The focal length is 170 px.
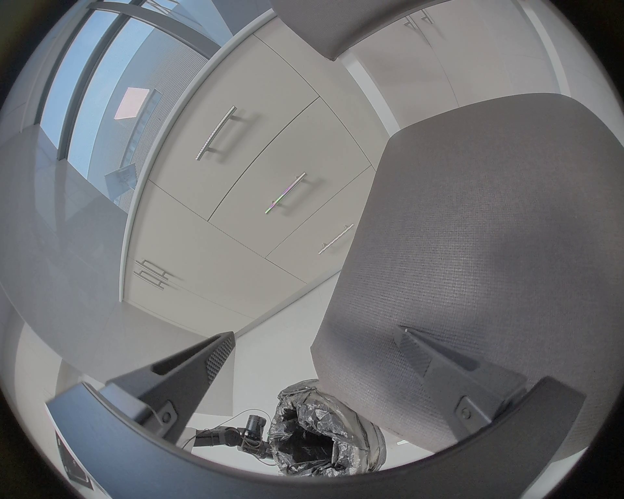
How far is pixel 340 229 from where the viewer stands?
0.548 meters

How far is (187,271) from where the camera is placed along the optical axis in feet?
1.813

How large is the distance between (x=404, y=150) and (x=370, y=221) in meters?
0.121

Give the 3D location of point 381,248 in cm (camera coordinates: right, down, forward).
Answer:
(5.7, -0.2, 13.2)

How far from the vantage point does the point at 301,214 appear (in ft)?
1.610

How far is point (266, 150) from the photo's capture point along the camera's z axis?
0.363 meters

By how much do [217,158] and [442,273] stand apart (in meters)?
0.471

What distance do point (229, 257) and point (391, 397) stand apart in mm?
582

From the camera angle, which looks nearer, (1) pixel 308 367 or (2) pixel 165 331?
(1) pixel 308 367

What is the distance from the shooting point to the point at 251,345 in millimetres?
906

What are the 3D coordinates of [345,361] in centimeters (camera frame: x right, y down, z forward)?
(2.3, 7.4, 9.8)

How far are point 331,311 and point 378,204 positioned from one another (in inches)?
4.59

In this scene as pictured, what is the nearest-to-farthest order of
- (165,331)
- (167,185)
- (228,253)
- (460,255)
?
(460,255) < (167,185) < (228,253) < (165,331)

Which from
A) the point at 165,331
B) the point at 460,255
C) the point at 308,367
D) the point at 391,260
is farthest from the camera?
the point at 165,331

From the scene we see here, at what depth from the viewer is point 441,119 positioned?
0.529 feet

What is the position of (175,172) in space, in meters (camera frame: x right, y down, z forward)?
(-0.358, -0.203, 0.343)

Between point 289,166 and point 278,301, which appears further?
point 278,301

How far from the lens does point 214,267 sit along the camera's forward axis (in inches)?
22.17

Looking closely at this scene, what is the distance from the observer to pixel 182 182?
0.364 metres

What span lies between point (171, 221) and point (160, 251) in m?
0.156

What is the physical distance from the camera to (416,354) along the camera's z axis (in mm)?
62

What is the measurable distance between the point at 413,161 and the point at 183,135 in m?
0.475

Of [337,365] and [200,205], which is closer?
[337,365]
